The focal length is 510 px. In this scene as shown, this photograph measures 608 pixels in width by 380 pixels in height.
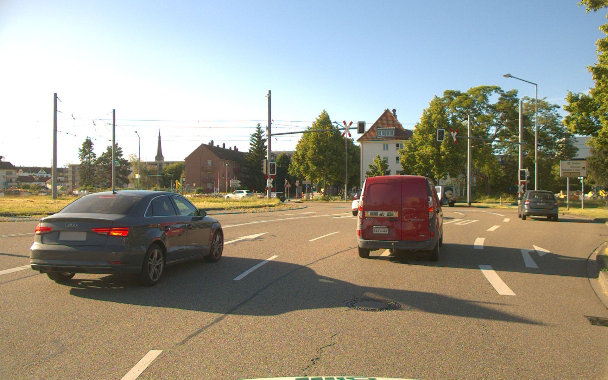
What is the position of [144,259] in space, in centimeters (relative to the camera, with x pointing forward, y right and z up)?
(755, -243, -102)

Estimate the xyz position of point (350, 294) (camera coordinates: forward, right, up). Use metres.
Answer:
(7.48, 0.61, -1.49)

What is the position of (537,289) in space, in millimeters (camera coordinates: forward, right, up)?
(8039, 3590, -1537)

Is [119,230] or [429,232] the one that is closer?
[119,230]

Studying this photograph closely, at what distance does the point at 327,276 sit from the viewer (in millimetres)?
8879

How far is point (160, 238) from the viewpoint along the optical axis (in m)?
7.94

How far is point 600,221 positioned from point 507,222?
193 inches

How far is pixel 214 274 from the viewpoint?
8.93 meters

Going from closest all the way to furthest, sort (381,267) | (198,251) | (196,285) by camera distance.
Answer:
(196,285) → (198,251) → (381,267)

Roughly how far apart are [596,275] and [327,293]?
214 inches

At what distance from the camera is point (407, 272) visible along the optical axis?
9.42 m

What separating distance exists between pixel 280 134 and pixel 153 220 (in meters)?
33.6

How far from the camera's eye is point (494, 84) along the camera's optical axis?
205 feet

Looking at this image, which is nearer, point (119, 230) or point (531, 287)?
point (119, 230)

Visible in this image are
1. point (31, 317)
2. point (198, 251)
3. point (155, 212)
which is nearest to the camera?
point (31, 317)

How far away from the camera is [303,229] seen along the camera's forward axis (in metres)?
17.6

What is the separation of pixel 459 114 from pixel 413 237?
2113 inches

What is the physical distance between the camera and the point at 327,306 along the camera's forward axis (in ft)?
22.3

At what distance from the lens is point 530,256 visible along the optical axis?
38.5ft

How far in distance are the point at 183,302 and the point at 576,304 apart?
212 inches

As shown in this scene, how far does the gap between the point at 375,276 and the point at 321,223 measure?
1159 centimetres

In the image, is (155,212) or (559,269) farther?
(559,269)

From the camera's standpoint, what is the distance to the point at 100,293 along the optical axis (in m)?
7.29
